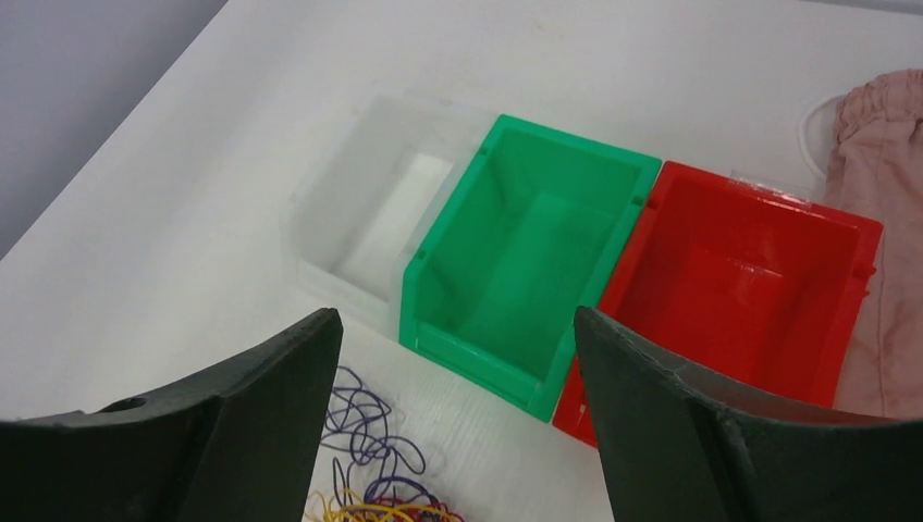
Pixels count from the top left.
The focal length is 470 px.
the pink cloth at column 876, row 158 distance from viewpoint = 30.1 centimeters
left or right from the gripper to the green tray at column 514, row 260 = Right
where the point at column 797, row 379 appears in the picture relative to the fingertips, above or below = Below
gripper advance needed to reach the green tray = 16.1 centimeters
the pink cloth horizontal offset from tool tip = Right: 27.1 centimeters
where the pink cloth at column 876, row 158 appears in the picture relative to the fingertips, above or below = Above
